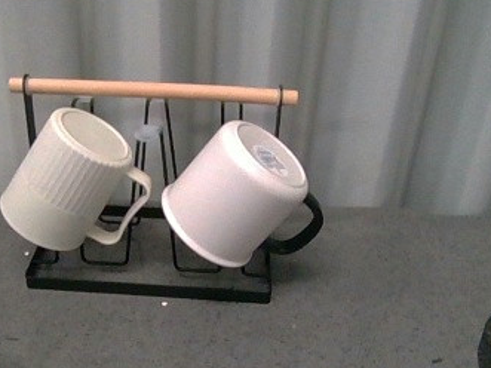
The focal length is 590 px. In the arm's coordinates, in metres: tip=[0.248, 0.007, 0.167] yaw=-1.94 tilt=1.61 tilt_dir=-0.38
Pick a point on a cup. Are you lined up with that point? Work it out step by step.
Cup: at (64, 183)
Where the gripper would land if lowered straight down: below the image
Gap right in the image ≈ -0.097 m
Gap up in the image ≈ 0.340 m
Image right, in the arm's axes = (cos(yaw), sin(yaw)) = (cos(-1.94), sin(-1.94)) = (-0.361, -0.933)
Image up, in the arm's axes = (-sin(yaw), cos(yaw)) = (0.933, -0.361)
Move = gap right × image right + gap up × image up = -0.097 × (-0.361, -0.933) + 0.340 × (0.933, -0.361) = (0.352, -0.032) m
New position = tip + move = (0.248, 0.007) + (0.352, -0.032) = (0.600, -0.025) m
Length of the move = √(0.352² + (-0.032)²) = 0.353 m
Lined up (within 0.02 m)? 0.353 ≥ 0.02, so no
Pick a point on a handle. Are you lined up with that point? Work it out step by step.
Handle: at (279, 247)
Where the gripper would land if lowered straight down: below the image
Gap right in the image ≈ 0.080 m
Gap up in the image ≈ 0.361 m
Image right, in the arm's axes = (cos(yaw), sin(yaw)) = (cos(-1.94), sin(-1.94)) = (-0.361, -0.933)
Image up, in the arm's axes = (-sin(yaw), cos(yaw)) = (0.933, -0.361)
Move = gap right × image right + gap up × image up = 0.080 × (-0.361, -0.933) + 0.361 × (0.933, -0.361) = (0.308, -0.205) m
New position = tip + move = (0.248, 0.007) + (0.308, -0.205) = (0.556, -0.198) m
Length of the move = √(0.308² + (-0.205)²) = 0.370 m
Lined up (within 0.02 m)? 0.370 ≥ 0.02, so no
